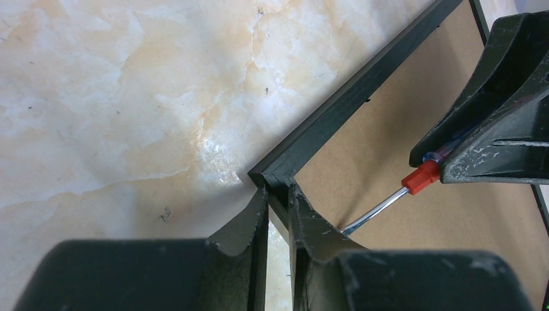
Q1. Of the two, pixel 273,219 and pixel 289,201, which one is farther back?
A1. Pixel 273,219

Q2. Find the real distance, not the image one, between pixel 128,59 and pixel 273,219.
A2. ~10.8 cm

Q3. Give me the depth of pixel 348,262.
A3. ~3.5 cm

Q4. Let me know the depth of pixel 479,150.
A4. ~16.2 cm

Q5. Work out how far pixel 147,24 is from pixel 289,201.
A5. ~10.5 cm

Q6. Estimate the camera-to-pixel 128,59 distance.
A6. ~12.4 cm

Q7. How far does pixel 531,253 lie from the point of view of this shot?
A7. ~38.5 cm

